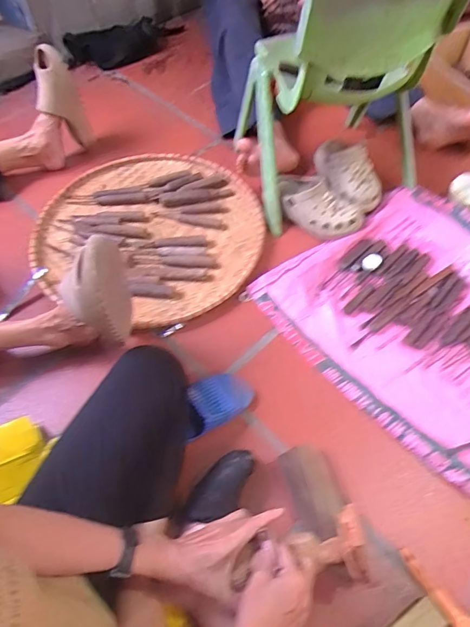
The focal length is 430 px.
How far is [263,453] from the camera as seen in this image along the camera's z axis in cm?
72.7

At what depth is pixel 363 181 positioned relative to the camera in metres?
0.980

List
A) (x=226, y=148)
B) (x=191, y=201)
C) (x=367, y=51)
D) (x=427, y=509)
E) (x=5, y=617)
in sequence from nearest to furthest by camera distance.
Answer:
1. (x=5, y=617)
2. (x=427, y=509)
3. (x=367, y=51)
4. (x=191, y=201)
5. (x=226, y=148)

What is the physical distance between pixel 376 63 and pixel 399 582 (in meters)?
0.862

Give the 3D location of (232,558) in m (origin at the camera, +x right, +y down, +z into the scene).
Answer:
(-0.004, 0.307, 0.538)

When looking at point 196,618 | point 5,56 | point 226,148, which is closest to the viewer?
point 196,618

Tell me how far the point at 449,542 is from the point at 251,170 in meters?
0.818

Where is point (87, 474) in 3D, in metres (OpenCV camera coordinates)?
(-0.214, 0.234, 0.625)

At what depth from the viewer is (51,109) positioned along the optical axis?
0.999 meters

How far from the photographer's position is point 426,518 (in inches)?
26.57

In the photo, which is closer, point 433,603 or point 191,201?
point 433,603

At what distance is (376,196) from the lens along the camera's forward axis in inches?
38.76

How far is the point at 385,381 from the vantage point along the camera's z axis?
79.0cm

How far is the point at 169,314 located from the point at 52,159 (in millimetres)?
539

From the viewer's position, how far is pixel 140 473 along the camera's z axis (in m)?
0.640

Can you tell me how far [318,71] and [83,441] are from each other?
0.739 meters

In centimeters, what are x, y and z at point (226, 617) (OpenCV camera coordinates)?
(-1.1, 38.7, 54.8)

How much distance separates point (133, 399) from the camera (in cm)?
67.1

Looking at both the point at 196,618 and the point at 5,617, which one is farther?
the point at 196,618

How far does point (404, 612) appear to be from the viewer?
0.592 meters

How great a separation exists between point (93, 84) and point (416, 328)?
3.767 feet

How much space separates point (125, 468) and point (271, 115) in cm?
80.1

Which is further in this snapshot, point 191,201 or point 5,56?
point 5,56
